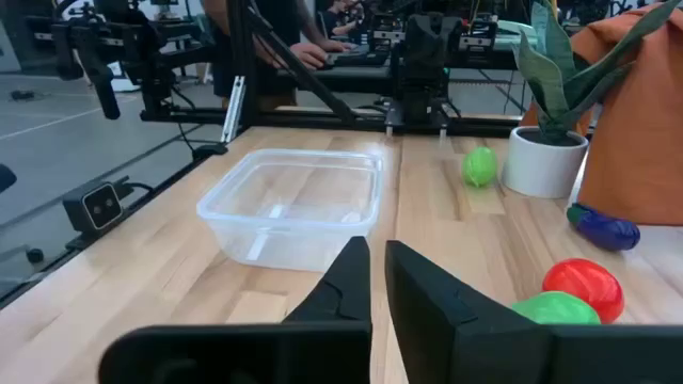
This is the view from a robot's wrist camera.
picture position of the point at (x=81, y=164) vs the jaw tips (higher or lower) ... higher
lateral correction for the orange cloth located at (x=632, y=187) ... right
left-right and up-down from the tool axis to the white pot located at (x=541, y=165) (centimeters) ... right 25.6 and down 6.8
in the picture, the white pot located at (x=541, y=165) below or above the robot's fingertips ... above
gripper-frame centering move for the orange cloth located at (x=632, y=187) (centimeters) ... right 30.6 and down 6.7
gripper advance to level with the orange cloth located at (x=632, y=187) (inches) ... 10.1
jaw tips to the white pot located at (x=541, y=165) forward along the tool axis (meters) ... 0.347
